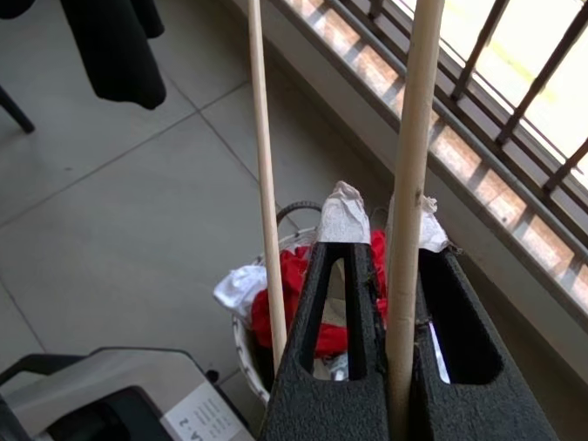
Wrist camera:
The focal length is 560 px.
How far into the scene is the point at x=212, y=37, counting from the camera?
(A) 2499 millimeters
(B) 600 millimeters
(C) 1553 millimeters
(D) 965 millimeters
C
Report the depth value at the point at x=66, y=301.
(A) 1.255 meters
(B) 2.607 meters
A
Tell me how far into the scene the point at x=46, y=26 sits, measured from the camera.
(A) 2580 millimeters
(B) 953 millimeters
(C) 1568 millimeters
C
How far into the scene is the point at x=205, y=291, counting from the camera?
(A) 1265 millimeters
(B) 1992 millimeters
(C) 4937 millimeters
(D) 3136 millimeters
A
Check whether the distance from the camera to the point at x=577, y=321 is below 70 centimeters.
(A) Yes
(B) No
B
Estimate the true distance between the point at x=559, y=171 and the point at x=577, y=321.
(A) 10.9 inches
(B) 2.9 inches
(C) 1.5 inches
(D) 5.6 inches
A
